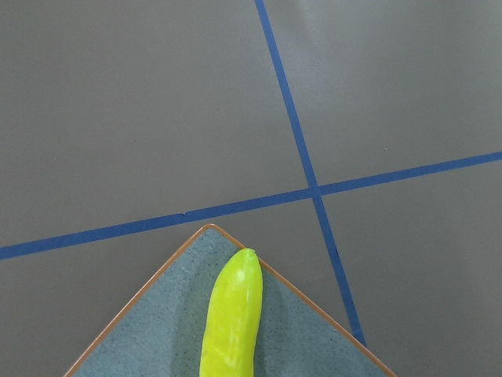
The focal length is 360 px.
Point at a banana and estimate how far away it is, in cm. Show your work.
Pixel: (234, 310)
Endpoints: (208, 310), (260, 317)
Span in pixels = √((260 - 208)² + (317 - 310)²) = 52 px
Real span ≈ 3.7 cm
Depth = focal length · real span / span in pixels = 360 · 3.7 / 52 = 25.6 cm
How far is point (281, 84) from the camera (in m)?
0.403
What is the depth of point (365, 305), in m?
0.353
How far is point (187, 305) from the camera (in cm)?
26.8
